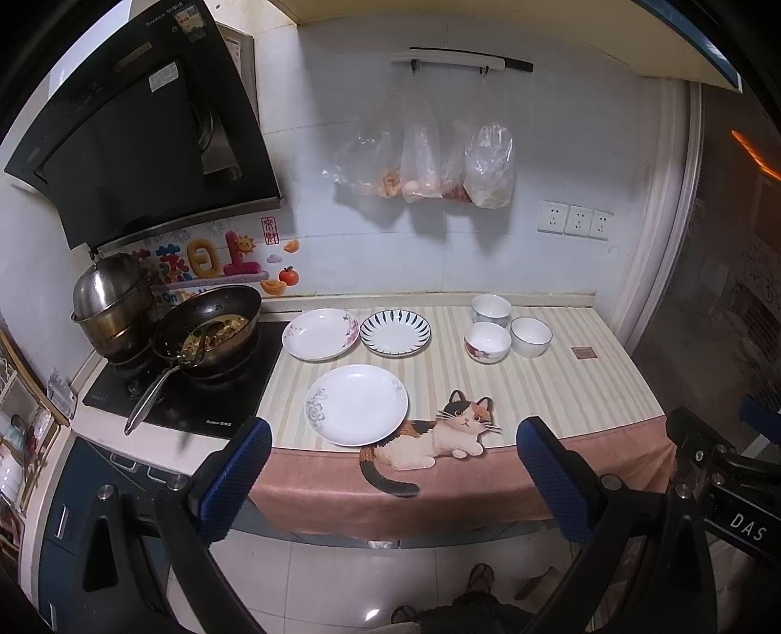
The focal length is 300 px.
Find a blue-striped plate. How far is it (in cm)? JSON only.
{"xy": [396, 332], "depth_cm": 78.4}
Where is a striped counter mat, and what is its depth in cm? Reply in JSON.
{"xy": [562, 386], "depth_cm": 61.8}
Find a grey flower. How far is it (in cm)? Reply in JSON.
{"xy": [357, 404], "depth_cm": 60.6}
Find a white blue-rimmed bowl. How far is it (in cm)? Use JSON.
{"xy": [531, 337], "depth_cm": 71.6}
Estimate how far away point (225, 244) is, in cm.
74.2
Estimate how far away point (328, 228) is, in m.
0.730
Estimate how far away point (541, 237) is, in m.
0.737
